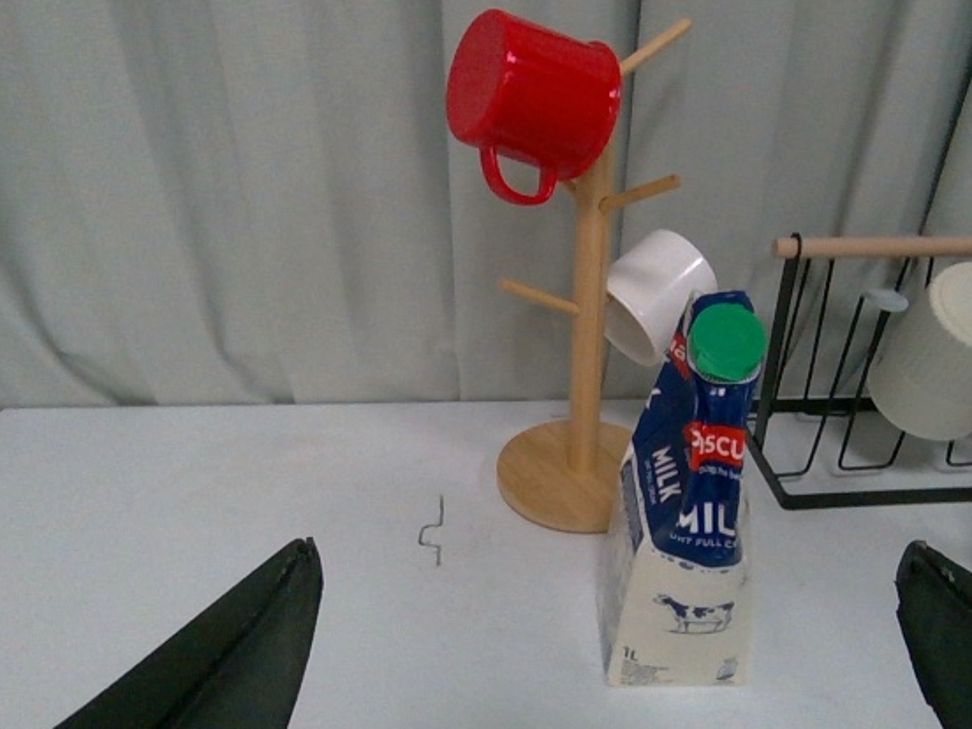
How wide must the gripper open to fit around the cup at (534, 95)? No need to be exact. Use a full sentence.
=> The width of the cup at (534, 95) is 9 centimeters.
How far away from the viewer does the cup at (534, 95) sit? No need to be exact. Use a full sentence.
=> From where the picture was taken, the cup at (534, 95) is about 34 centimeters away.
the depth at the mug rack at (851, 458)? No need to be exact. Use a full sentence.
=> The camera is separated from the mug rack at (851, 458) by 54 centimeters.
